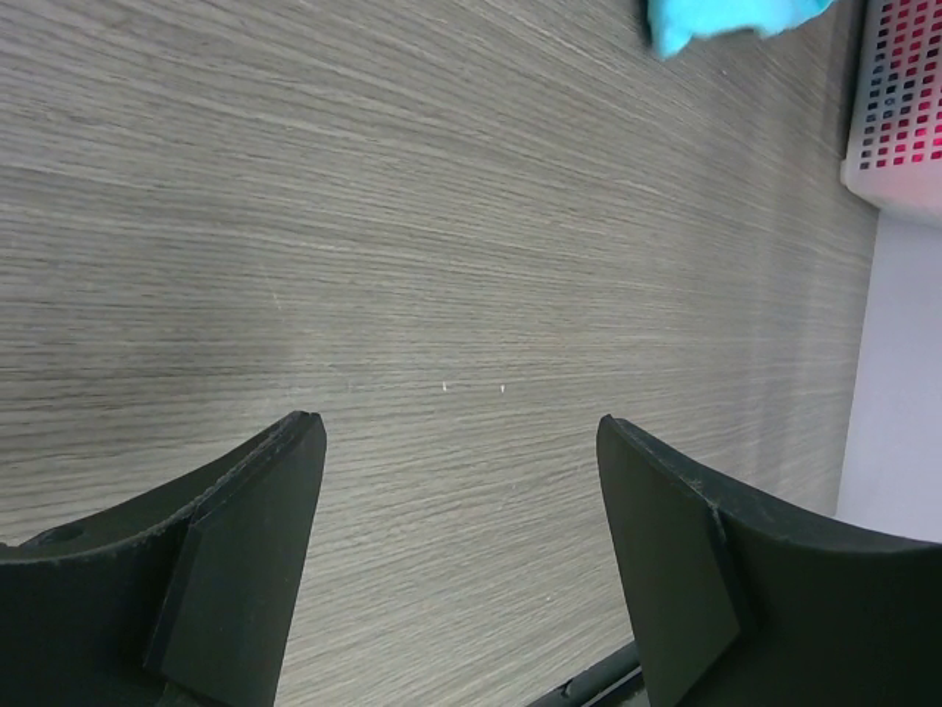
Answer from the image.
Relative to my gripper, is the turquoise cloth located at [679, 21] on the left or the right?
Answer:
right
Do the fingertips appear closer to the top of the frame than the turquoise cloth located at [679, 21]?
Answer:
no
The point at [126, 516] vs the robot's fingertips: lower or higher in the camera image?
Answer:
lower
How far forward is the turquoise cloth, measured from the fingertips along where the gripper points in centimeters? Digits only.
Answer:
23.3
